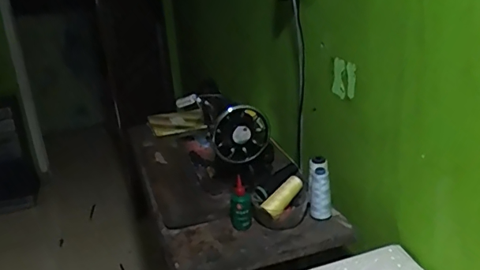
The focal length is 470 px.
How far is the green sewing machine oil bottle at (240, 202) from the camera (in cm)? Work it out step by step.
Edges: (239, 174), (241, 230)
Real size ≈ 11.9 cm
Size in pixels = √((241 − 239)² + (230 − 174)²) = 56 px
Depth = focal length × real size ÷ size in pixels = 470 × 11.9 ÷ 56 = 99.9 cm
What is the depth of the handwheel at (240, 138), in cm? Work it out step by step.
Edges: (240, 104), (240, 164)
Real size ≈ 13.6 cm
Size in pixels = 164 − 104 = 60 px
Depth = focal length × real size ÷ size in pixels = 470 × 13.6 ÷ 60 = 106.5 cm
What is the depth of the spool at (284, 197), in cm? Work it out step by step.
Edges: (301, 179), (267, 213)
Real size ≈ 10.3 cm
Size in pixels = √((301 − 267)² + (213 − 179)²) = 48 px
Depth = focal length × real size ÷ size in pixels = 470 × 10.3 ÷ 48 = 100.9 cm
